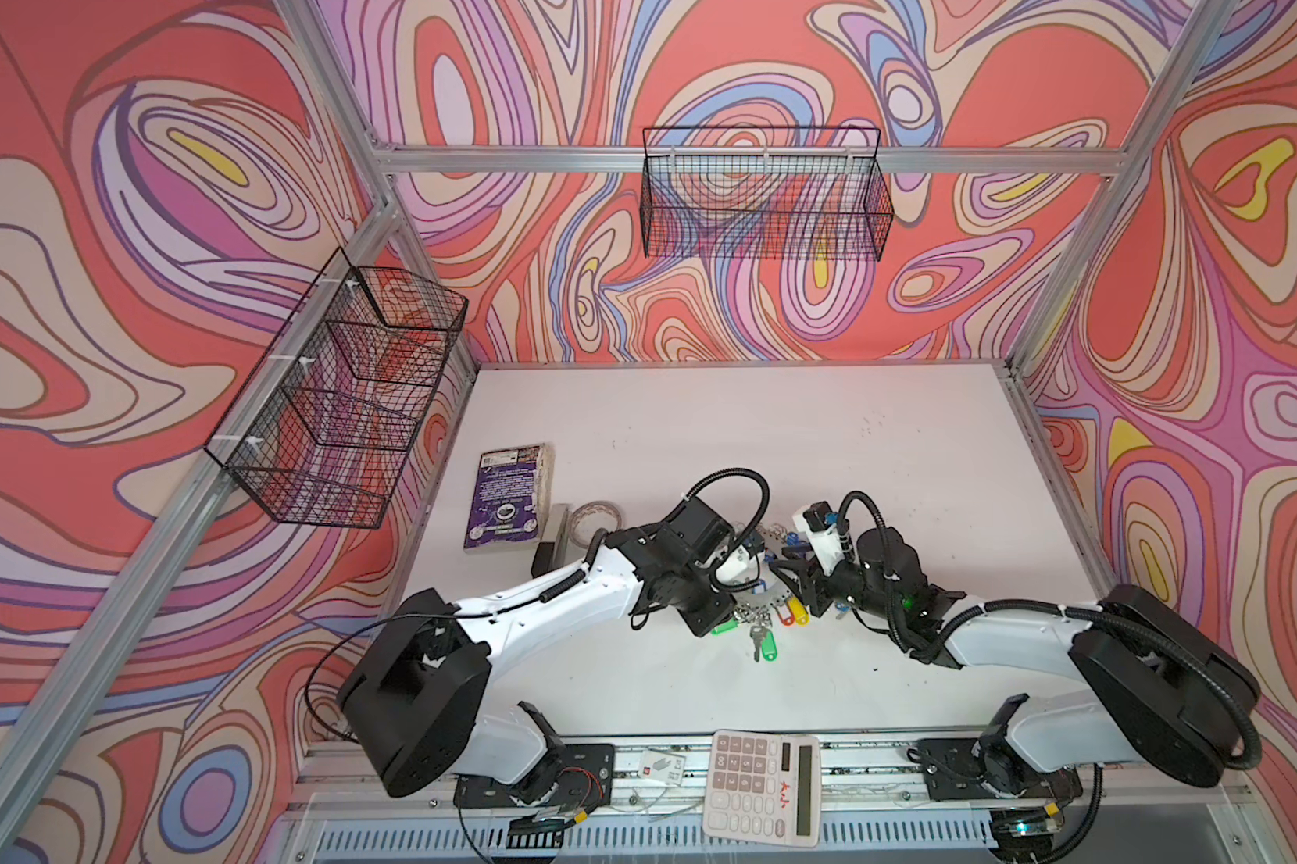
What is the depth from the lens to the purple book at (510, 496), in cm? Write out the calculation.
Actual size ≈ 14.0 cm
Edges: (472, 493), (549, 498)
Apparent size = √((549 − 472)² + (498 − 493)²) = 77 px
Focal length ≈ 570 px
Depth = focal length × actual size ÷ apparent size = 570 × 14.0 ÷ 77 = 103.6 cm
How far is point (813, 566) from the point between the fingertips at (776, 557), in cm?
9.8
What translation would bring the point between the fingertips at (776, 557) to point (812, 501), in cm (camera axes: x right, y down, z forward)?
4.2, -9.4, -7.7
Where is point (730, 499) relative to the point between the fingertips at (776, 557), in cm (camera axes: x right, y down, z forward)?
-6.9, -10.5, -13.2
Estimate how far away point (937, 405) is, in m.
1.189
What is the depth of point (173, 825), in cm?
57.9
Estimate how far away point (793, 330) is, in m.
1.235
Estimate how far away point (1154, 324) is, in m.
0.892
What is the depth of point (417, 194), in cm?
97.2
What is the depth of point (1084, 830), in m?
0.703
